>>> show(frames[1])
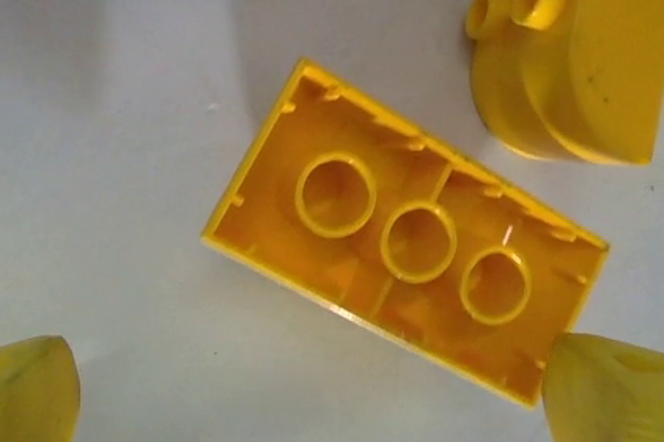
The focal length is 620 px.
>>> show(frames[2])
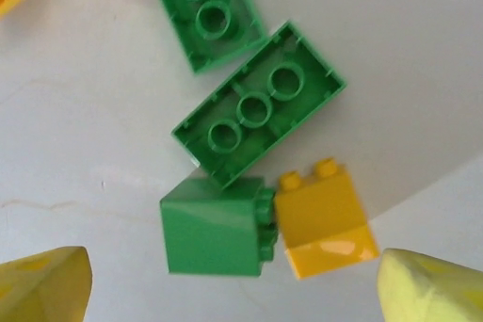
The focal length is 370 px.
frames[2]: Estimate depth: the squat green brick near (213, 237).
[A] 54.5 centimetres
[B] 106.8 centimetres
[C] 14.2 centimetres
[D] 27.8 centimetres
[C] 14.2 centimetres
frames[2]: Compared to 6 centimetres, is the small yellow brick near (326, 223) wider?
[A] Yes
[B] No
[B] No
